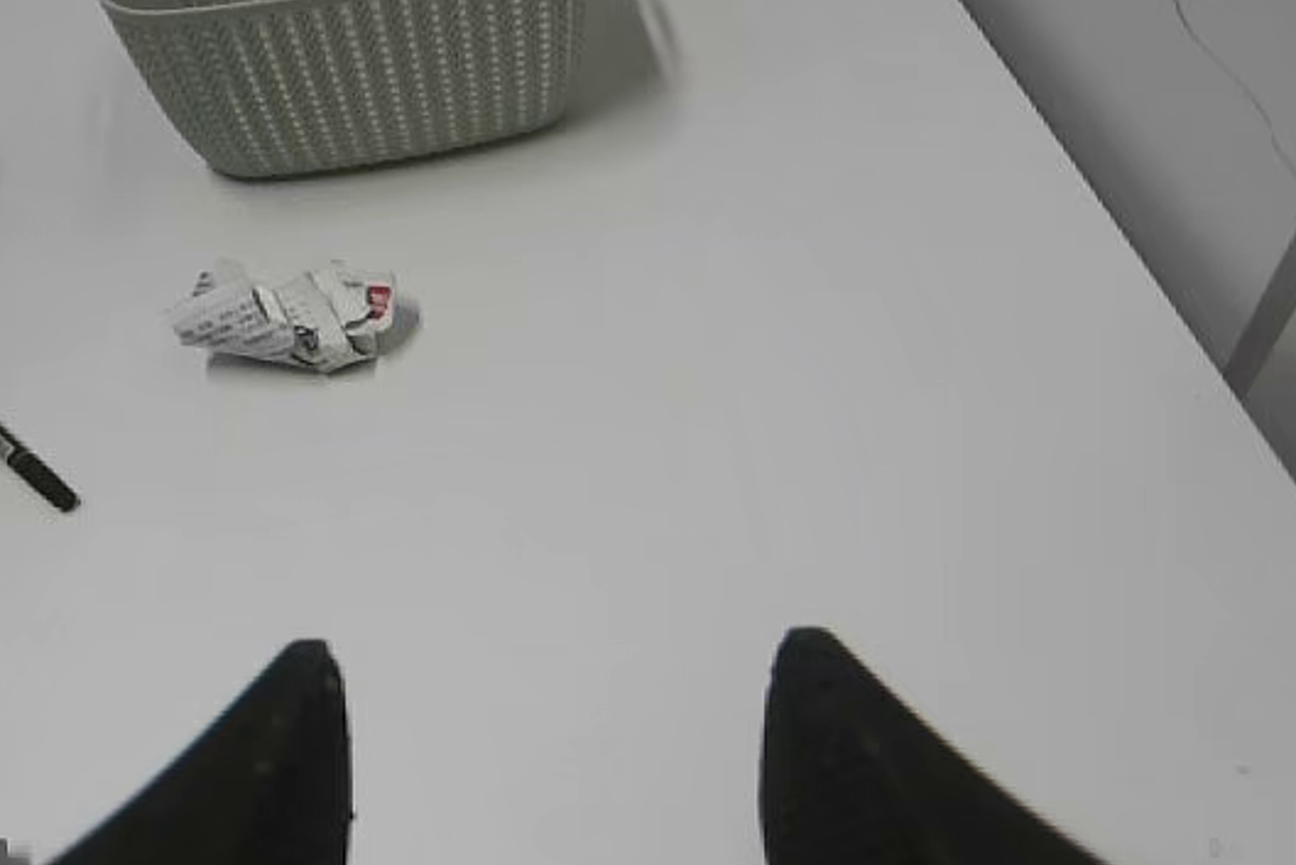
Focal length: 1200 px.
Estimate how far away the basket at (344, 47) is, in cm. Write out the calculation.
True size ~ 17.2 cm
Edge pixels: (131, 57), (579, 57)
Size in pixels = 579 - 131 = 448 px
Distance = focal length * true size / size in pixels = 1200 * 17.2 / 448 = 46.1 cm
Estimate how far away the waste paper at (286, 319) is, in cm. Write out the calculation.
True size ~ 7.7 cm
Edge pixels: (172, 319), (393, 319)
Size in pixels = 393 - 172 = 221 px
Distance = focal length * true size / size in pixels = 1200 * 7.7 / 221 = 41.8 cm
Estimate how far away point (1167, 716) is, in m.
0.339
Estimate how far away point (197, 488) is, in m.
0.414
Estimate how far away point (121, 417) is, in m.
0.438
